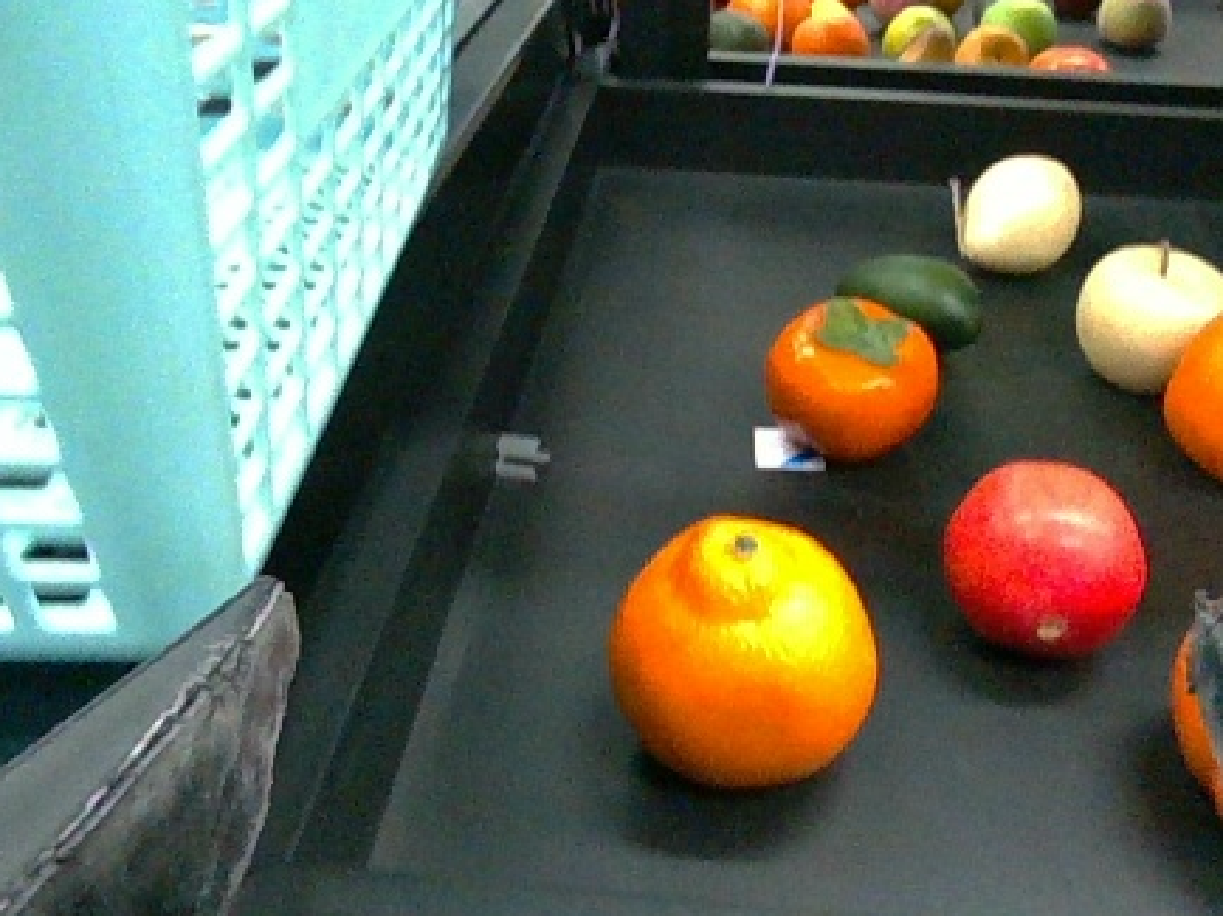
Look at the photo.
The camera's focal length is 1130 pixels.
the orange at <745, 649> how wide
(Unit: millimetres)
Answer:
100
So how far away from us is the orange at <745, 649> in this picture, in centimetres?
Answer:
39.4
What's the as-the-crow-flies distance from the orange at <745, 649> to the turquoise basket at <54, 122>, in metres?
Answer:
0.288
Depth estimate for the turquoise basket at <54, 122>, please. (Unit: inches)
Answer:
6.8
